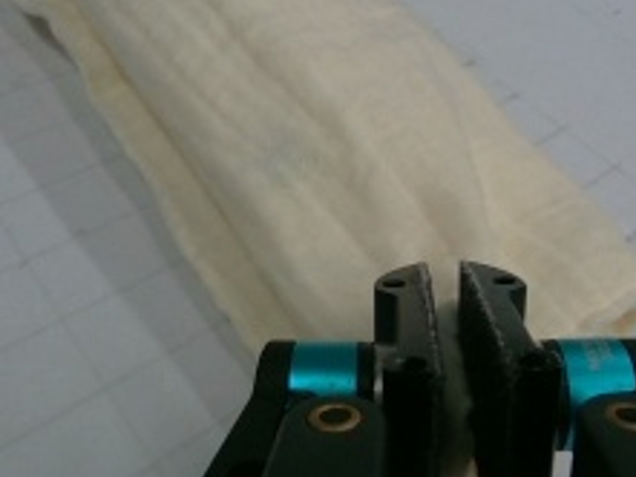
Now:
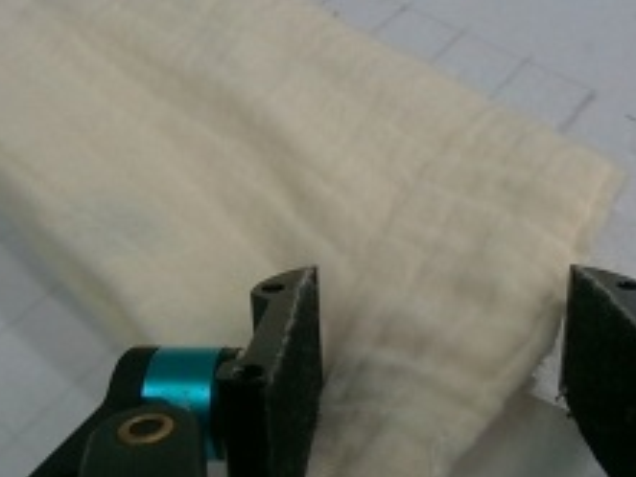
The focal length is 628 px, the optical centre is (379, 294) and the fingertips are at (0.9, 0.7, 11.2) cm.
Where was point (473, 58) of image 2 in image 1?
[568, 153]
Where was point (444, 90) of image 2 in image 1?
[541, 172]
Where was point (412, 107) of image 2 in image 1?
[509, 179]
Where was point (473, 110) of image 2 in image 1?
[557, 196]
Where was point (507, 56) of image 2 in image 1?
[599, 158]
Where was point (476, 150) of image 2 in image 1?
[540, 228]
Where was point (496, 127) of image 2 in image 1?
[567, 214]
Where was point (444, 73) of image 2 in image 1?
[547, 157]
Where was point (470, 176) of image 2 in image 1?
[524, 246]
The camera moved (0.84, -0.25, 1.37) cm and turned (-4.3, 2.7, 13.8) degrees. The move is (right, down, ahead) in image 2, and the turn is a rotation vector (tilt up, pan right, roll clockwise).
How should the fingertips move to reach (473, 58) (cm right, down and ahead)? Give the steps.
Same point in image 1: (568, 153)
Lens distortion: small
Corrected for the turn = (568, 153) rotated by (4.3, -2.7, -13.8) degrees = (495, 67)
Shift in x = 495 - 473 = 22 px
Pixels from centre = 495 - 379 = 116 px
Depth = (focal length × move right - pixels from centre × move ahead) / shift = (628 × 0.84 - 116 × 1.37) / 22 = (527.52 - 158.92) / 22 = 368.6 / 22 = 16.8 cm
Right of the camera = (x - centre x) × depth / focal length = (473 - 379) × 16.8 / 628 = 2.5 cm
Down from the camera = (y - centre y) × depth / focal length = (58 - 294) × 16.8 / 628 = -6.3 cm
From the fingertips = (right, down, depth) - fingertips = (2.5, -6.3, 16.8) - (0.9, 0.7, 11.2) = (1.6, -7.0, 5.6) cm
Between the fingers? no
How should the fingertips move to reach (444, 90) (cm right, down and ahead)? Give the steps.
Same point in image 1: (541, 172)
Lens distortion: small
Corrected for the turn = (541, 172) rotated by (4.3, -2.7, -13.8) degrees = (473, 92)
Shift in x = 473 - 444 = 29 px
Pixels from centre = 473 - 379 = 94 px
Depth = (focal length × move right - pixels from centre × move ahead) / shift = (628 × 0.84 - 94 × 1.37) / 29 = (527.52 - 128.78) / 29 = 398.74 / 29 = 13.7 cm
Right of the camera = (x - centre x) × depth / focal length = (444 - 379) × 13.7 / 628 = 1.4 cm
Down from the camera = (y - centre y) × depth / focal length = (90 - 294) × 13.7 / 628 = -4.5 cm
From the fingertips = (right, down, depth) - fingertips = (1.4, -4.5, 13.7) - (0.9, 0.7, 11.2) = (0.5, -5.2, 2.5) cm
Between the fingers? no
